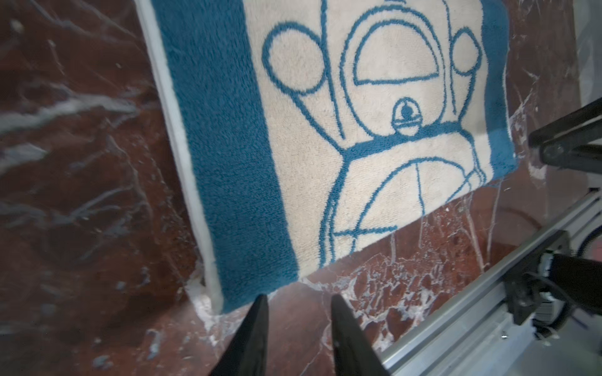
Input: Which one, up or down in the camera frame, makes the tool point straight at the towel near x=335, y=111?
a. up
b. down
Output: a
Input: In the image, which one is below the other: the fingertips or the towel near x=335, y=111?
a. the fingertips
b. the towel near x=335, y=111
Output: a
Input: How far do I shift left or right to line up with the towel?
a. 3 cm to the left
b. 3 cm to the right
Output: b
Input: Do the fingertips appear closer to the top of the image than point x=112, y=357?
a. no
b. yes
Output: b
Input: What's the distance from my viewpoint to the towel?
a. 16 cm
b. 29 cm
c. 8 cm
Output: a
